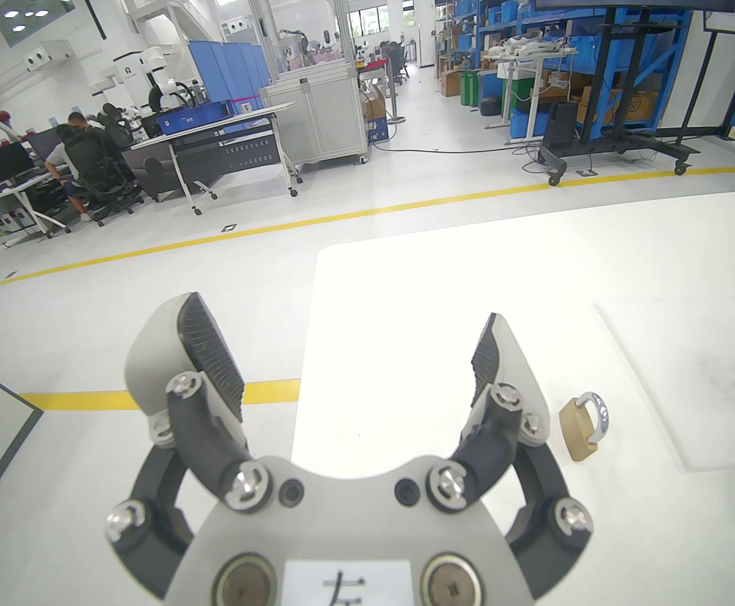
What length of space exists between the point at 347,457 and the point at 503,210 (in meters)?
1.996

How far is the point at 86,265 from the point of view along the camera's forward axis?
2.433m

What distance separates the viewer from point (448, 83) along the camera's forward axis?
16.482ft

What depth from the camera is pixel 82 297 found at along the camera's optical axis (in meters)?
2.035

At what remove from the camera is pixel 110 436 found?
3.756ft

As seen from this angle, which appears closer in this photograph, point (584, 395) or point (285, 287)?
point (584, 395)

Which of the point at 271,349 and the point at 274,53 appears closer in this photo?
the point at 271,349

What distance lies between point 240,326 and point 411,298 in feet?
4.291

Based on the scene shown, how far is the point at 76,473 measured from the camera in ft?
3.426

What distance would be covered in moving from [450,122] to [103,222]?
4627mm

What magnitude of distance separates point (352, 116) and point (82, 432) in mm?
3169

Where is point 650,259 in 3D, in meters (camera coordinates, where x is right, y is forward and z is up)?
(0.424, 0.367, 0.064)

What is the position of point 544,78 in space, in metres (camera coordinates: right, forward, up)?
(1.877, 2.556, 2.258)

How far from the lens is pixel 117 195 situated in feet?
11.080

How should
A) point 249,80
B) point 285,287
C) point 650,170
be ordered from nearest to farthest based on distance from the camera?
point 285,287 → point 650,170 → point 249,80

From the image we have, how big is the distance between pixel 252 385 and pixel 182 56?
7274 mm

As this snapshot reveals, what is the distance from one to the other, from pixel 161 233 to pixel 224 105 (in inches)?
52.16

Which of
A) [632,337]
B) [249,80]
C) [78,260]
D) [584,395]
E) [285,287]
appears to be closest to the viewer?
[584,395]

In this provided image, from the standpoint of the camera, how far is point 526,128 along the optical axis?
8.688ft

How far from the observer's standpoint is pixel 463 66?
5137mm

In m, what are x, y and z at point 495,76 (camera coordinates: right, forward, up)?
(1.912, 3.575, 3.121)

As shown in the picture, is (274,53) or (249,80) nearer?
(274,53)

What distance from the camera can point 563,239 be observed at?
427 mm
